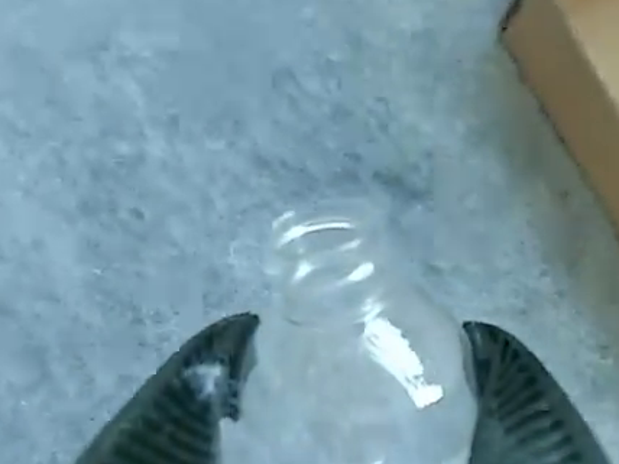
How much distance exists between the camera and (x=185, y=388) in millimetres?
103

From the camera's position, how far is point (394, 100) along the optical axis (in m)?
0.217

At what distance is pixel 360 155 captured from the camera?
21.3 centimetres

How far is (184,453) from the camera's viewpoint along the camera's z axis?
92mm

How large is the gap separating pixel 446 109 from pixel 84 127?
11.7cm

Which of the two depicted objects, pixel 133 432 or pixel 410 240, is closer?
pixel 133 432

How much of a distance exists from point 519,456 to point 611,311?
135 millimetres

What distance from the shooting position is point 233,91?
21.7 centimetres

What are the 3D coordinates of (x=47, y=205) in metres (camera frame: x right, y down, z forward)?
(-0.079, -0.008, 0.209)

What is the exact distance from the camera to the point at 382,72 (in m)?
0.219

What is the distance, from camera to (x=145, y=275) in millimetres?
205

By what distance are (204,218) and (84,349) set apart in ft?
0.167

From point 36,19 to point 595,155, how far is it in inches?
7.29

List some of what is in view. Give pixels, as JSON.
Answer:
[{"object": "clear bottle", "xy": [353, 364]}]

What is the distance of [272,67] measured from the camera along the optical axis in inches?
8.62

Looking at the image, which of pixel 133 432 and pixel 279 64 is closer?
pixel 133 432

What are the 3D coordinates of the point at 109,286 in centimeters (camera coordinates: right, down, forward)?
(-6.0, 1.6, 20.4)

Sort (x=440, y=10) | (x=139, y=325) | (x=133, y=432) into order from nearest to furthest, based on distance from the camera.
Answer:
(x=133, y=432) < (x=139, y=325) < (x=440, y=10)
